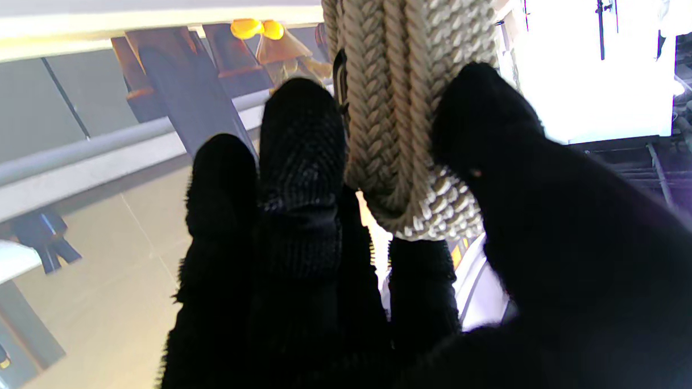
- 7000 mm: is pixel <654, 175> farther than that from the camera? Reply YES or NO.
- NO
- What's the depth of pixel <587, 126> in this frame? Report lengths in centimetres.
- 386.0 cm
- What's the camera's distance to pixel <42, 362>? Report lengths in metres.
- 0.268 m
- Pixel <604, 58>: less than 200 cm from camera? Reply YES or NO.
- NO
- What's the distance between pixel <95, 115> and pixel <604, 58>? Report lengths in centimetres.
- 436.1 cm
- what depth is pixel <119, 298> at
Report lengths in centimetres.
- 31.4 cm
